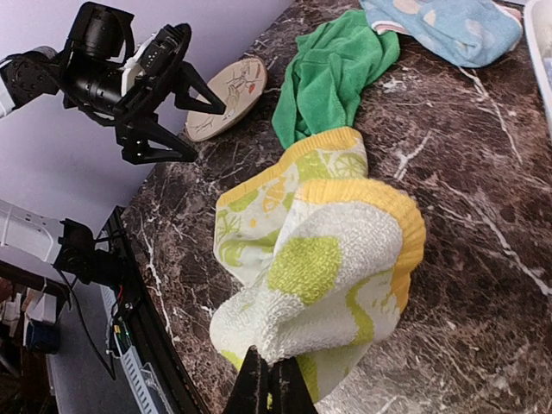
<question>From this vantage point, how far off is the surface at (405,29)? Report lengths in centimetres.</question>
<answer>32.5 centimetres</answer>
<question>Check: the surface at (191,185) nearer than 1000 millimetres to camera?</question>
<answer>yep</answer>
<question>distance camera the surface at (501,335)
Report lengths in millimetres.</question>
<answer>171 millimetres</answer>
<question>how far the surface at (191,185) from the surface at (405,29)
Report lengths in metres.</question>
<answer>0.417 metres</answer>
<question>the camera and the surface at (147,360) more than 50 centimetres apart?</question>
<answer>nope</answer>
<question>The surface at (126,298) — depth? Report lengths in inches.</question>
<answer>18.4 inches</answer>
